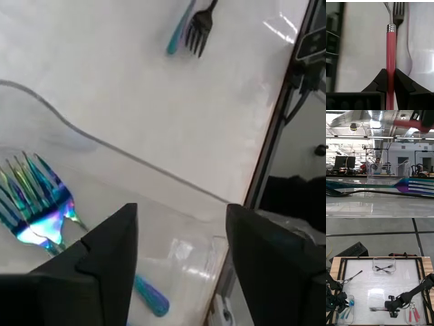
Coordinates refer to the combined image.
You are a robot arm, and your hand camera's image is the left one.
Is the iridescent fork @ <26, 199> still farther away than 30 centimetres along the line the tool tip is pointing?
no
